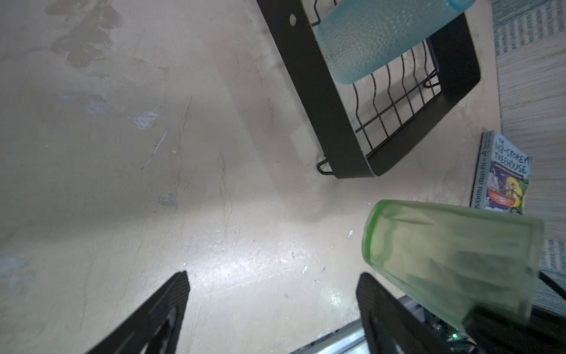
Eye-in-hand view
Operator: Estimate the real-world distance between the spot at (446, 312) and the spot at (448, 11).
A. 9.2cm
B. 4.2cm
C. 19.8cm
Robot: C.
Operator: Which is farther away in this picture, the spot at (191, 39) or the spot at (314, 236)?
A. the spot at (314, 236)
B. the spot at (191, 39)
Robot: A.
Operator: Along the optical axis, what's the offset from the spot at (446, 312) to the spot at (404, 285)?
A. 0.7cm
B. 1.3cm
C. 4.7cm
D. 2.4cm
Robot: D.
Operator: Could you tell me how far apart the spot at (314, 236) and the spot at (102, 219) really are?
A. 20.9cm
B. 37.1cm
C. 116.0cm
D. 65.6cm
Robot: A.
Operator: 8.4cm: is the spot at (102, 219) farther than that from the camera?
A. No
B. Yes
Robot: B.
